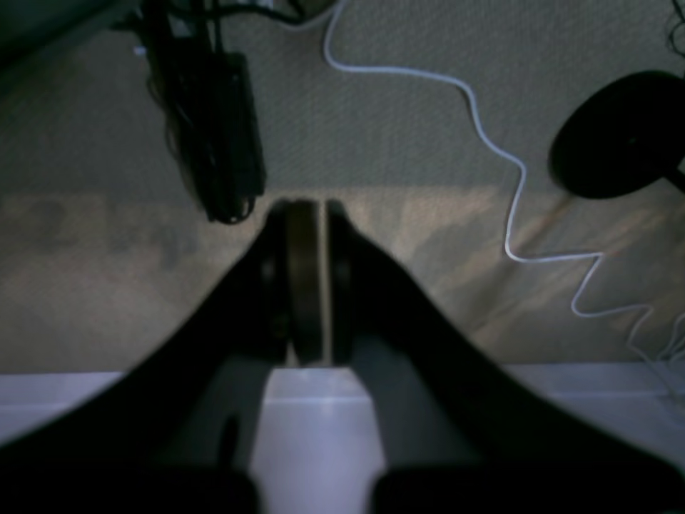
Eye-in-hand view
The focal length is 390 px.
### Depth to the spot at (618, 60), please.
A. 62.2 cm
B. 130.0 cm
A. 62.2 cm

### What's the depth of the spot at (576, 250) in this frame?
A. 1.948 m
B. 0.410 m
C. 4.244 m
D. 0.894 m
D. 0.894 m

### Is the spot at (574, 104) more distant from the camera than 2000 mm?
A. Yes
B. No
B. No

